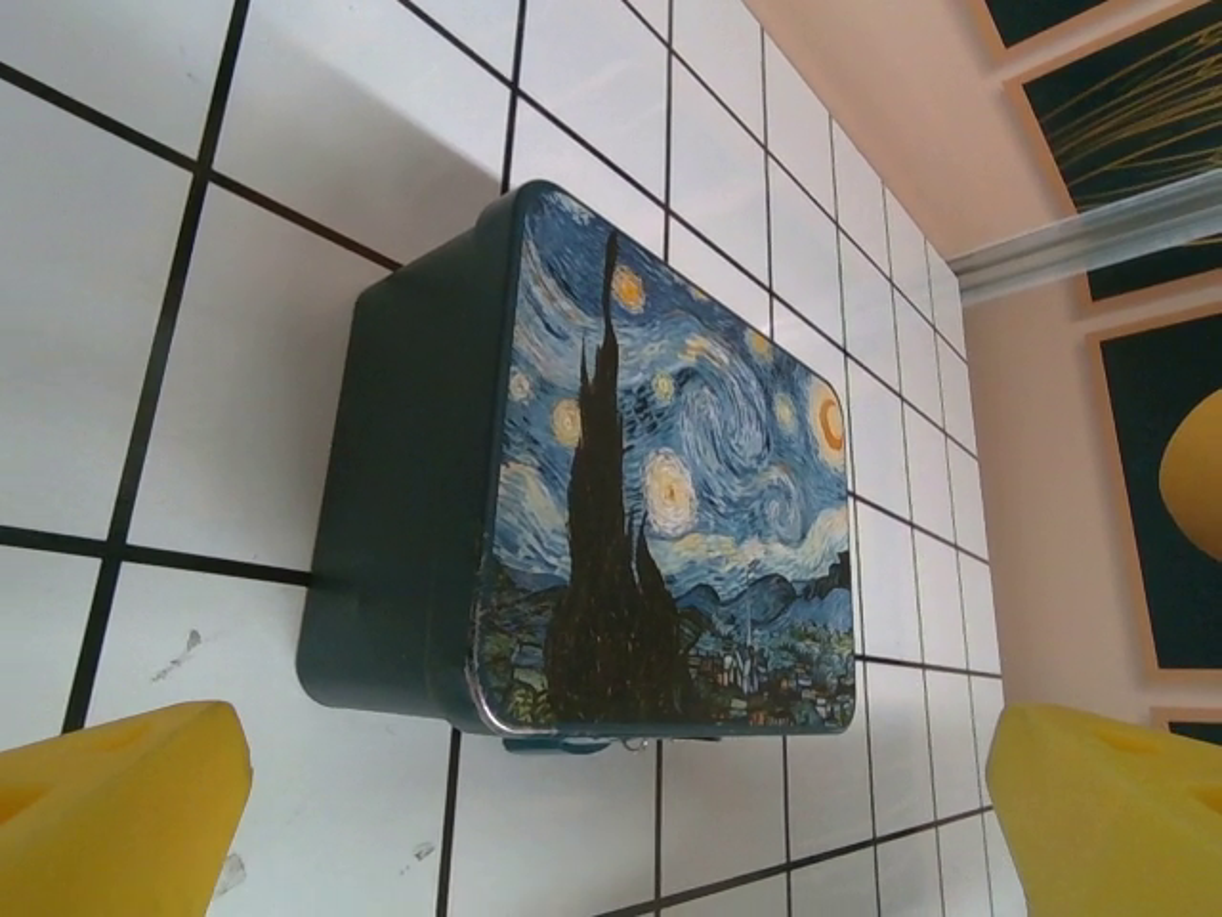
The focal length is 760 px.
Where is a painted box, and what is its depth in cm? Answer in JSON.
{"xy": [583, 530], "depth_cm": 17.3}
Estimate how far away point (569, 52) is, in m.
0.328
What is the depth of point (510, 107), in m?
0.292
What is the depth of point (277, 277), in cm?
20.6
